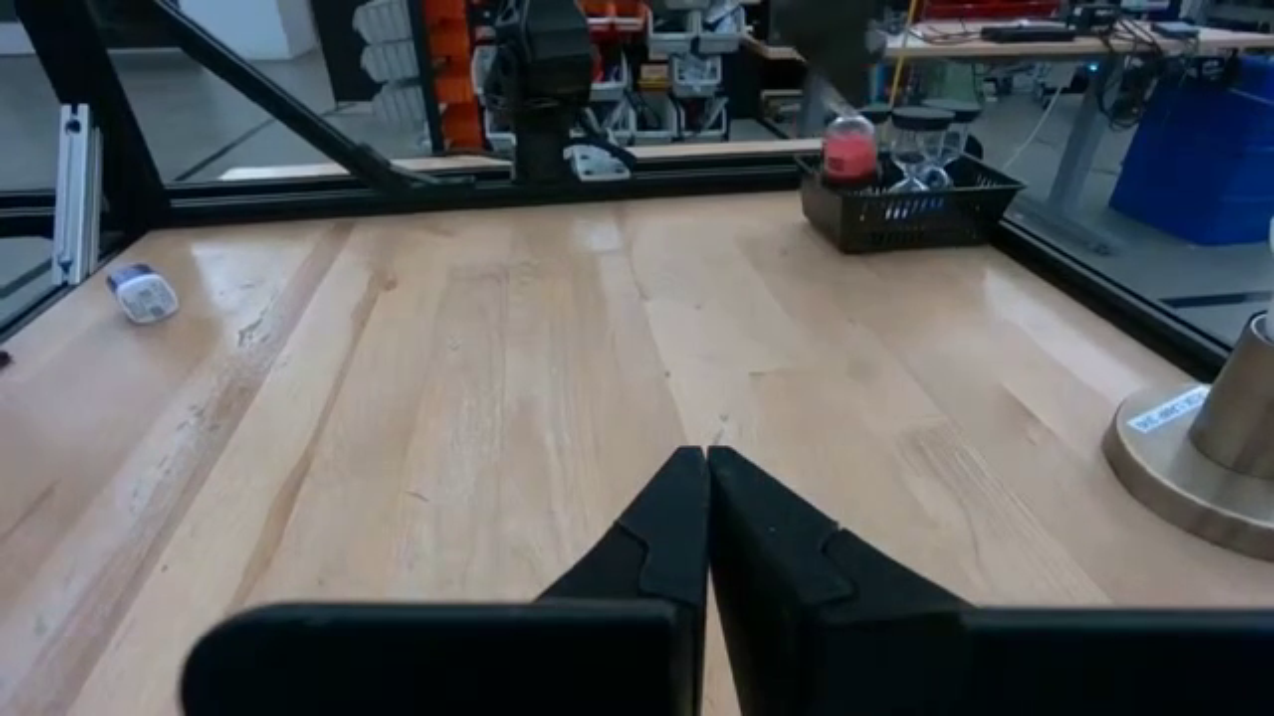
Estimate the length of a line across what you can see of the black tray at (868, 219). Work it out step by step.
Real size ≈ 16.4 cm
Edges: (804, 207), (1016, 193)
Apparent size = √((1016 − 804)² + (207 − 193)²) = 212 px
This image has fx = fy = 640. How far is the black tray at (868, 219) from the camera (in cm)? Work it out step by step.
Distance = focal length × real size / apparent size = 640 × 16.4 / 212 = 49.5 cm
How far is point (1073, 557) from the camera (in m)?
0.264
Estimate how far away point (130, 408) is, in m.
0.357
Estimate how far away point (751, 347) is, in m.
0.405
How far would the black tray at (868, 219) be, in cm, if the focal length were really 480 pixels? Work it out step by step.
Distance = focal length × real size / apparent size = 480 × 16.4 / 212 = 37.1 cm
